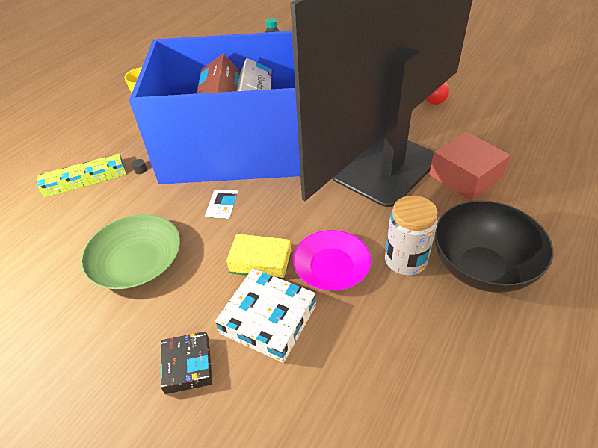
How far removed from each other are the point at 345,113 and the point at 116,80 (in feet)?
2.94

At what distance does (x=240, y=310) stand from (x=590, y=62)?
1254 millimetres

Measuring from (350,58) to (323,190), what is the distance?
344mm

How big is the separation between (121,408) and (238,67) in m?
0.80

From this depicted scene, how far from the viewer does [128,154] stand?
3.816ft

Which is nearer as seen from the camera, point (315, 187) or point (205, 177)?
point (315, 187)

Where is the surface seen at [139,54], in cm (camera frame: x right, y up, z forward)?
(-51.4, 54.5, 151.9)

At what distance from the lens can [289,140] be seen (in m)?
1.00

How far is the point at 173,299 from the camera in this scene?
0.86m

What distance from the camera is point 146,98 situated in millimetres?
921

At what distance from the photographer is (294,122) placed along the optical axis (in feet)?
3.18

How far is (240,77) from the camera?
108.9cm

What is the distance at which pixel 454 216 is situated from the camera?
89.9 cm

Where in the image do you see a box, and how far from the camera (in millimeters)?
[267,314], 779 millimeters

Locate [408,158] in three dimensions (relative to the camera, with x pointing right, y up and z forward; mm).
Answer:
(252, 150, 1085)

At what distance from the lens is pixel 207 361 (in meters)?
0.74

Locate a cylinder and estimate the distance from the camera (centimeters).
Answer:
[139, 166], 109.3 centimeters

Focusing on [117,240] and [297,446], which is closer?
[297,446]

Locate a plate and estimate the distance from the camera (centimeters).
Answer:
[332,260], 90.0 centimeters

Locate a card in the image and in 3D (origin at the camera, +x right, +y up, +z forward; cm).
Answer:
(221,204), at (-16.8, 4.3, 102.4)

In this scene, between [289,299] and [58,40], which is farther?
[58,40]
